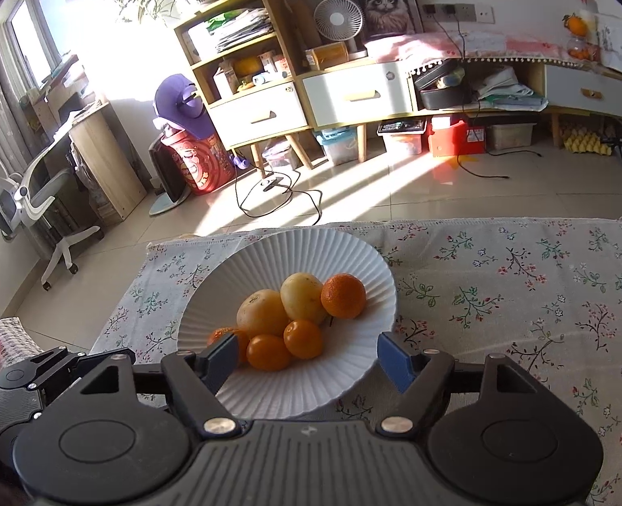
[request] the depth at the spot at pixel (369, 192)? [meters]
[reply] about 1.015m
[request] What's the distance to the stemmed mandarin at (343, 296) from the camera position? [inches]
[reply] about 9.5in
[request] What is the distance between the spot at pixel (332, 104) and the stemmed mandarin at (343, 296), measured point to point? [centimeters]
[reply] about 95.5cm
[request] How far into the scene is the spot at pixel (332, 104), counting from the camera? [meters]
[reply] about 1.001m
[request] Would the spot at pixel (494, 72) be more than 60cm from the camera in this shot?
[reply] yes
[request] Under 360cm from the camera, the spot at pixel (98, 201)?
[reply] yes
